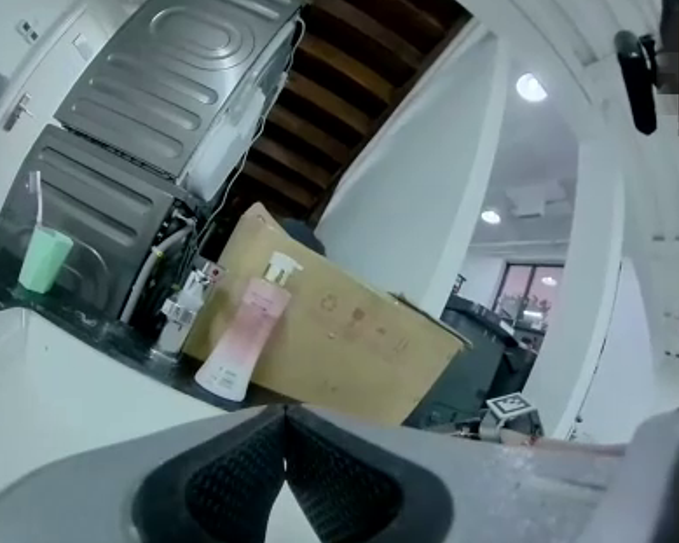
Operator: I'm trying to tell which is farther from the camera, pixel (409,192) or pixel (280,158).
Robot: pixel (280,158)
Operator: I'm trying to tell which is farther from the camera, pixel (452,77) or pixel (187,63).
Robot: pixel (452,77)
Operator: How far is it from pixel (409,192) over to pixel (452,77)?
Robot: 88.7 cm
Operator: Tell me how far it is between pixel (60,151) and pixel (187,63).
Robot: 45.9 cm
